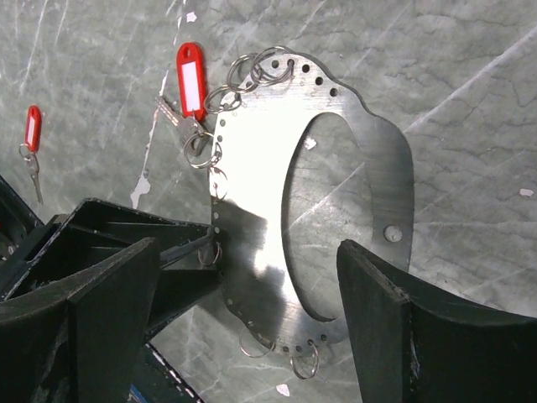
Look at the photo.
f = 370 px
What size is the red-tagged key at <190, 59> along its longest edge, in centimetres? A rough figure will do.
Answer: About 5 centimeters.
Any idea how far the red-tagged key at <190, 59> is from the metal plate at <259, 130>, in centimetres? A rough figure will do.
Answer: About 7 centimeters.
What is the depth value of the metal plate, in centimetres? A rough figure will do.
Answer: About 21 centimeters.
